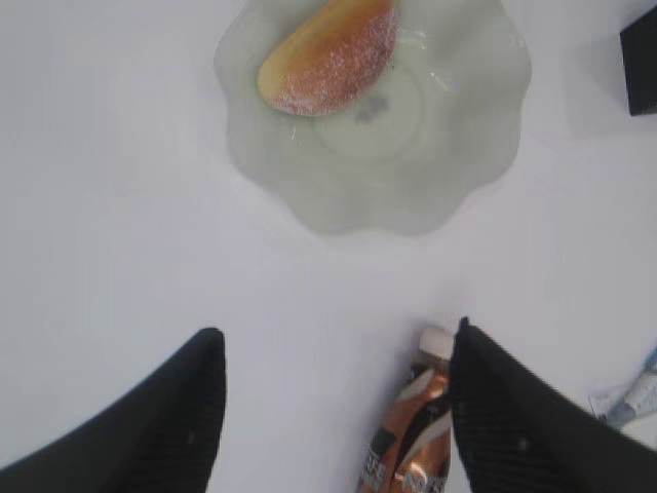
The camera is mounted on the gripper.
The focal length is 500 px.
### How far to the left or right of where the gripper is pointing is the plate at x=391, y=163? A rough figure will do.
right: 4 cm

### Measure how far the bread at x=336, y=55 is from the gripper's fingertips. A rough figure will do.
26 cm

### With 10 cm more along my pointing direction, would I still be short of the plate at x=391, y=163? (Y/N)
Y

